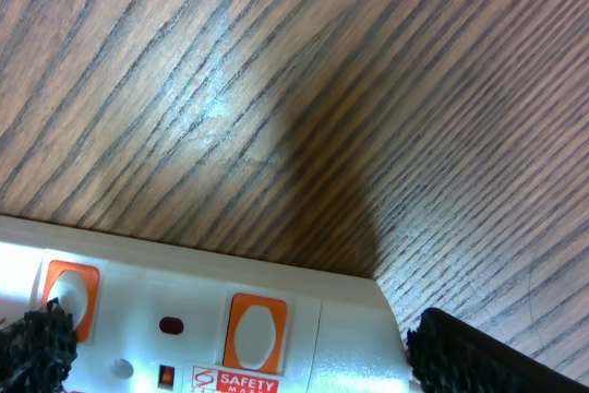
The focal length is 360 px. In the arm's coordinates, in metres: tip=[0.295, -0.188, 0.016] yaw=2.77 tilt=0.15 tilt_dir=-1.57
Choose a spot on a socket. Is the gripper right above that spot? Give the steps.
Socket: pixel (338, 318)
Going straight down, the gripper lands at: (247, 320)
Error right in the image ≈ 0.025 m
Error up in the image ≈ -0.001 m
Image right, in the arm's axes = (cos(yaw), sin(yaw)) = (cos(2.77), sin(2.77)) = (-0.932, 0.363)
Image up, in the arm's axes = (-sin(yaw), cos(yaw)) = (-0.363, -0.932)
Move = error right * image right + error up * image up = 0.025 * (-0.932, 0.363) + (-0.001) * (-0.363, -0.932) = (-0.023, 0.010) m
New position = tip + move = (0.295, -0.188) + (-0.023, 0.010) = (0.272, -0.178) m
Length of the move = sqrt((-0.023)^2 + 0.010^2) = 0.025 m
Lined up (within 0.02 m)? 0.025 >= 0.02, so no
